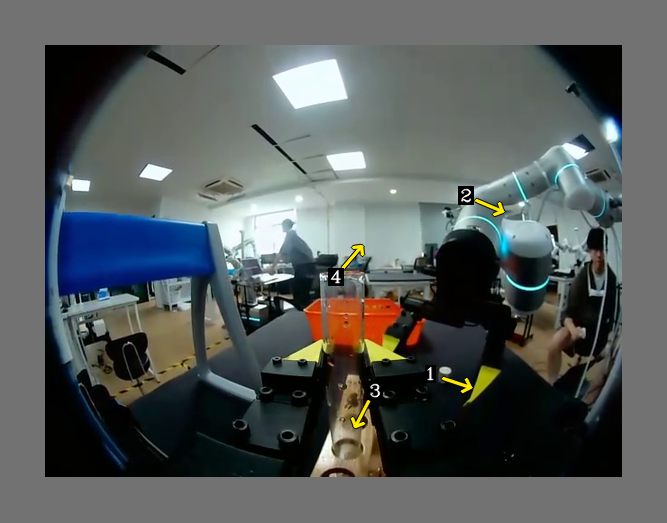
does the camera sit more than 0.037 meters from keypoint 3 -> yes
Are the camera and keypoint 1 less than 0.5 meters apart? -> yes
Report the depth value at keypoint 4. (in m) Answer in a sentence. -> Its depth is about 5.13 meters.
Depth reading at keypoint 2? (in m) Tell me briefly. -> Approximately 4.25 meters.
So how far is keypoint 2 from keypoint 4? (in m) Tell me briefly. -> About 4.73 meters.
